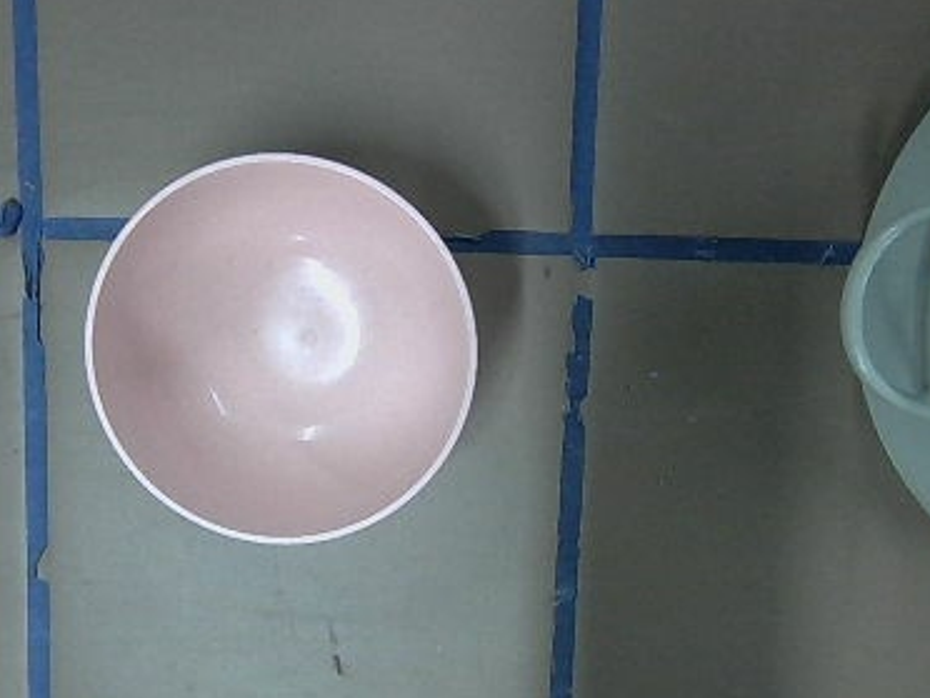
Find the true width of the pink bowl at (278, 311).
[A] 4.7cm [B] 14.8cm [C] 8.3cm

[B] 14.8cm

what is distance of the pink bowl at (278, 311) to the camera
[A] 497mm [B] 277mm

[A] 497mm

